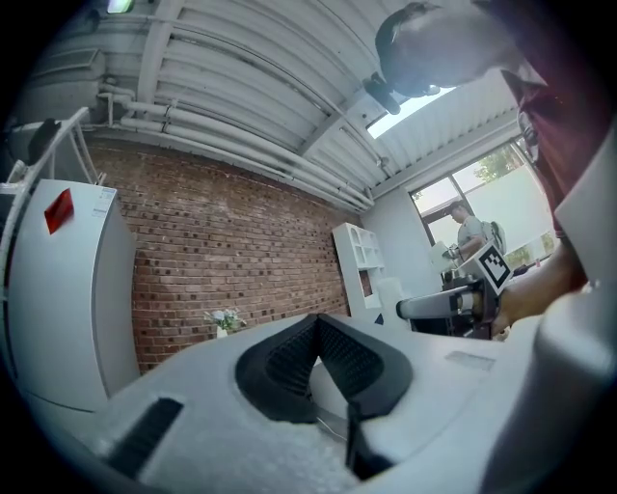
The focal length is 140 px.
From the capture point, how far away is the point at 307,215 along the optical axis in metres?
2.410

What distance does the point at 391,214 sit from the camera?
9.841ft

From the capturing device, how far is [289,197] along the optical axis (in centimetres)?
228.8

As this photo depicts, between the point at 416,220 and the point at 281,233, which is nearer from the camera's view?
the point at 281,233

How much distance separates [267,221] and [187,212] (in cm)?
91.5

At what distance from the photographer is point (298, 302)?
5.430 feet

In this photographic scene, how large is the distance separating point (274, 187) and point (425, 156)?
2.992 meters

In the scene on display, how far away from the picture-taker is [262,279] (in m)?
1.469

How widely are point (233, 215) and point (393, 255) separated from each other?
3.099 meters

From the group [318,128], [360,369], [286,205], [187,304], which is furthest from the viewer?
[286,205]

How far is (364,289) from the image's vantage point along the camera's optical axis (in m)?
2.462

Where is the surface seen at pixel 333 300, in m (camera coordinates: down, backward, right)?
(0.832, -2.067, 0.337)

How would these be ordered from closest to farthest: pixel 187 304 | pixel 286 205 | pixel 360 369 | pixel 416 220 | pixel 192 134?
pixel 360 369, pixel 187 304, pixel 192 134, pixel 286 205, pixel 416 220

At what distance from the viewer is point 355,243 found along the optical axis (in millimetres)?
2532

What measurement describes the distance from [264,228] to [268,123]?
1.330 m

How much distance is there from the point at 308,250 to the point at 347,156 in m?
1.636

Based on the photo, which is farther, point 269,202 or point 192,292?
point 269,202

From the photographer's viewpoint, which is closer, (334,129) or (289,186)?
(334,129)

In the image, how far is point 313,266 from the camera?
206.1 cm

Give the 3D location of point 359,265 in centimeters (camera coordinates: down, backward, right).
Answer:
(35.0, -232.2, 80.4)

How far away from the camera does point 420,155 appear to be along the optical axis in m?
2.179

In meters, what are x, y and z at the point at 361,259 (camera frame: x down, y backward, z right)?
(0.254, -2.473, 0.890)

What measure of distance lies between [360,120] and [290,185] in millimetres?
1479
